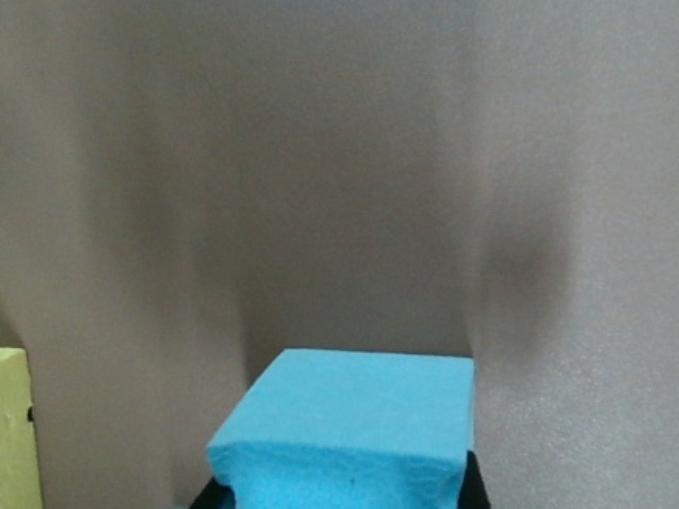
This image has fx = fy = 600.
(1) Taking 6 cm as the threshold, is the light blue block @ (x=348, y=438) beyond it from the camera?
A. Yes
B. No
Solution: A
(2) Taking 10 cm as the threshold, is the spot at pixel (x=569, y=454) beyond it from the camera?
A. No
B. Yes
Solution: B
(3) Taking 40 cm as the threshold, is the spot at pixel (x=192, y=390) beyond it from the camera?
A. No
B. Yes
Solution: A
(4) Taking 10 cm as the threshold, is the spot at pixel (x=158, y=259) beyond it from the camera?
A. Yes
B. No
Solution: A
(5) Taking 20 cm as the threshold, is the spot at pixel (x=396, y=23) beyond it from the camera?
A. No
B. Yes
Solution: A
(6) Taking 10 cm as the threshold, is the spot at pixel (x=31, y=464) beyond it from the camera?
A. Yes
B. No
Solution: A
